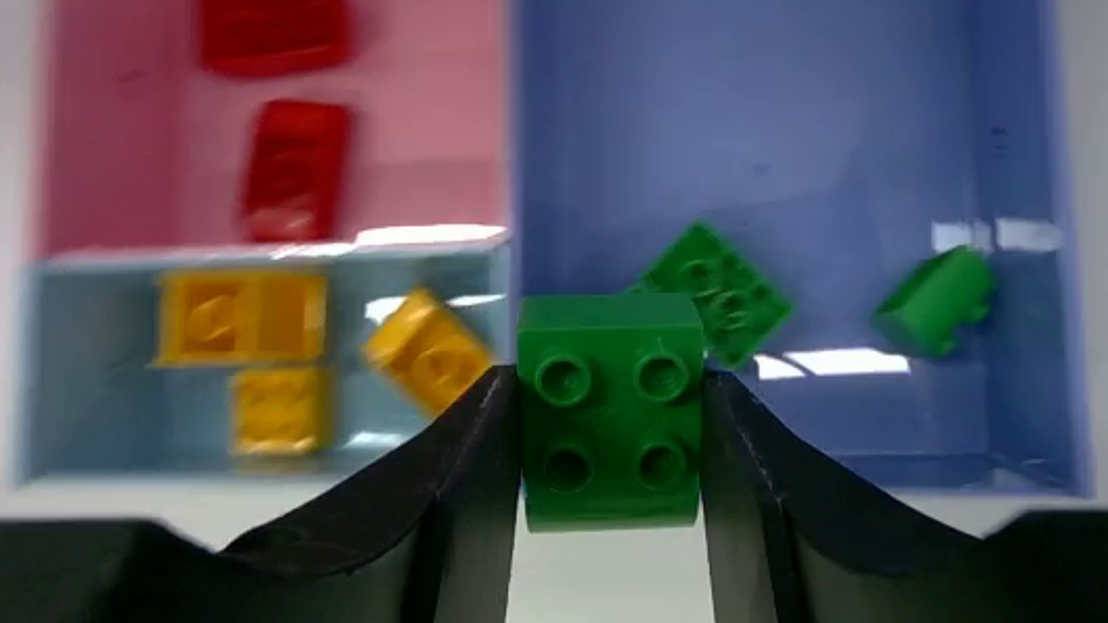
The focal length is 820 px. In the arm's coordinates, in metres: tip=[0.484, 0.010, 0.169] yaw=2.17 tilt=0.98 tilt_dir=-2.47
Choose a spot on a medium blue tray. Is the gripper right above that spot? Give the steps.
Medium blue tray: at (783, 28)
Spot straight below the gripper: (609, 387)
Gap right in the image ≈ 0.049 m
Gap up in the image ≈ 0.135 m
Image right, in the arm's axes = (cos(yaw), sin(yaw)) = (cos(2.17), sin(2.17)) = (-0.564, 0.826)
Image up, in the arm's axes = (-sin(yaw), cos(yaw)) = (-0.826, -0.564)
Move = gap right × image right + gap up × image up = 0.049 × (-0.564, 0.826) + 0.135 × (-0.826, -0.564) = (-0.139, -0.036) m
Goal = tip + move = (0.484, 0.010) + (-0.139, -0.036) = (0.345, -0.026) m
Distance to move = √((-0.139)² + (-0.036)²) = 0.144 m
Lined up (within 0.02 m)? 0.144 ≥ 0.02, so no
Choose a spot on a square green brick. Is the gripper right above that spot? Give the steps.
Square green brick: at (611, 439)
Spot straight below the gripper: (609, 387)
Gap right in the image ≈ 0.002 m
Gap up in the image ≈ -0.008 m
Image right, in the arm's axes = (cos(yaw), sin(yaw)) = (cos(2.17), sin(2.17)) = (-0.564, 0.826)
Image up, in the arm's axes = (-sin(yaw), cos(yaw)) = (-0.826, -0.564)
Move = gap right × image right + gap up × image up = 0.002 × (-0.564, 0.826) + (-0.008) × (-0.826, -0.564) = (0.005, 0.006) m
Goal = tip + move = (0.484, 0.010) + (0.005, 0.006) = (0.489, 0.016) m
Distance to move = √(0.005² + 0.006²) = 0.008 m
Lined up (within 0.02 m)? 0.008 < 0.02, so yes
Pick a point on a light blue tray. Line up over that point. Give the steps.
Light blue tray: at (46, 381)
Spot straight below the gripper: (609, 387)
Gap right in the image ≈ -0.204 m
Gap up in the image ≈ 0.000 m
Image right, in the arm's axes = (cos(yaw), sin(yaw)) = (cos(2.17), sin(2.17)) = (-0.564, 0.826)
Image up, in the arm's axes = (-sin(yaw), cos(yaw)) = (-0.826, -0.564)
Move = gap right × image right + gap up × image up = -0.204 × (-0.564, 0.826) + 0.000 × (-0.826, -0.564) = (0.115, -0.169) m
Goal = tip + move = (0.484, 0.010) + (0.115, -0.169) = (0.599, -0.159) m
Distance to move = √(0.115² + (-0.169)²) = 0.204 m
Lined up to begin with (within 0.02 m)? 0.204 ≥ 0.02, so no
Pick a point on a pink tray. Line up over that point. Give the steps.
Pink tray: at (79, 48)
Spot straight below the gripper: (609, 387)
Gap right in the image ≈ -0.204 m
Gap up in the image ≈ 0.118 m
Image right, in the arm's axes = (cos(yaw), sin(yaw)) = (cos(2.17), sin(2.17)) = (-0.564, 0.826)
Image up, in the arm's axes = (-sin(yaw), cos(yaw)) = (-0.826, -0.564)
Move = gap right × image right + gap up × image up = -0.204 × (-0.564, 0.826) + 0.118 × (-0.826, -0.564) = (0.018, -0.235) m
Goal = tip + move = (0.484, 0.010) + (0.018, -0.235) = (0.502, -0.225) m
Distance to move = √(0.018² + (-0.235)²) = 0.236 m
Lined up to begin with (within 0.02 m)? 0.236 ≥ 0.02, so no
